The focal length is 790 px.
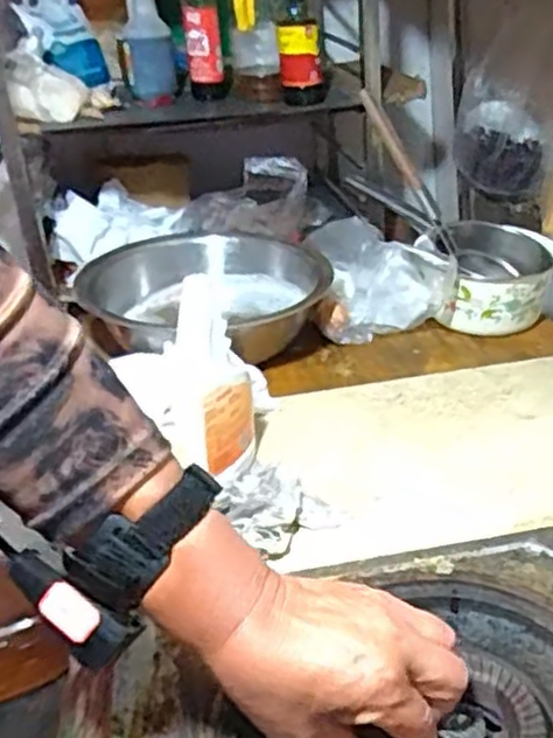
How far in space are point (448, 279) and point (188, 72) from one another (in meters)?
0.731

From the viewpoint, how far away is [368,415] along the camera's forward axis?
3.073 ft

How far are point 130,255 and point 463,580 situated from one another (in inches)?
28.74

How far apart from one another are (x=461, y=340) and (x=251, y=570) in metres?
0.756

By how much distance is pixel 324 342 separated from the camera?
1101 mm

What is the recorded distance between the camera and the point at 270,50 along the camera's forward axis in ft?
4.735

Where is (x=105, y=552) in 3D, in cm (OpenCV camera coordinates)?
(-7.5, 8.5, 39.6)

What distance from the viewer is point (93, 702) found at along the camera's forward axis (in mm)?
524

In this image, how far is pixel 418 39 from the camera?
1.841m

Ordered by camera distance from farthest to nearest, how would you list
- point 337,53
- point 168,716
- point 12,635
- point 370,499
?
point 337,53, point 12,635, point 370,499, point 168,716

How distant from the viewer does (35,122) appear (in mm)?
1398

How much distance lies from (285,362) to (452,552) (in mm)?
547

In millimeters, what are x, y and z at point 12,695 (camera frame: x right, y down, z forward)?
(-434, 556, 1495)

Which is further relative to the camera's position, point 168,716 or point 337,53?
point 337,53

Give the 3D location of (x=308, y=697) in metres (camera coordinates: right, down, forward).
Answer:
(0.019, 0.160, 0.397)

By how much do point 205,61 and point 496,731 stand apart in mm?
1310

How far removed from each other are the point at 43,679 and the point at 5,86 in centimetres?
100.5

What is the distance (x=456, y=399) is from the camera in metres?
0.947

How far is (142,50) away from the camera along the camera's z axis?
1.478 m

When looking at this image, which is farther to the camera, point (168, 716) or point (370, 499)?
point (370, 499)

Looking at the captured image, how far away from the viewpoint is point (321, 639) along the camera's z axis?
405 mm

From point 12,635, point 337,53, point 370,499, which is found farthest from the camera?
point 337,53

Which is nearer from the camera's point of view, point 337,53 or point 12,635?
point 12,635
